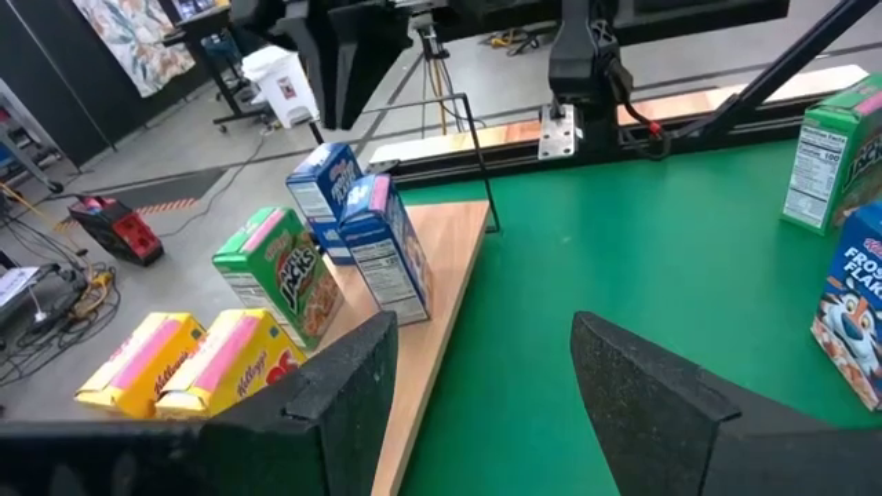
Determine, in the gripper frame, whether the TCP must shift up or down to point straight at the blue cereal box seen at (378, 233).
For pointing at the blue cereal box seen at (378, 233), the required vertical shift in the end effector's frame is down.
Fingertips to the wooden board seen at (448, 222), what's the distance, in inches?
The fingertips are 16.8in from the wooden board seen at (448, 222).
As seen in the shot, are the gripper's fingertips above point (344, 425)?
Yes.
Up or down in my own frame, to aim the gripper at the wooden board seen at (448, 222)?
To aim directly at the wooden board seen at (448, 222), the end effector must shift, in its own frame, down.
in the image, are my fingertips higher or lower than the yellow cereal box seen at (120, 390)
In the image, the fingertips appear higher than the yellow cereal box seen at (120, 390).
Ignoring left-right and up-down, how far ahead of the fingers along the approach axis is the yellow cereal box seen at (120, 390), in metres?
0.128m in the pointing direction.
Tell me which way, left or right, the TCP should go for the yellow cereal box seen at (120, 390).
Going by the photo, left.
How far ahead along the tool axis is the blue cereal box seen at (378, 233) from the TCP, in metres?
0.241m in the pointing direction.
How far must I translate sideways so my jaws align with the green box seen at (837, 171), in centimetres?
For the green box seen at (837, 171): 32.6cm right.
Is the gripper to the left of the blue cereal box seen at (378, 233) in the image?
No.
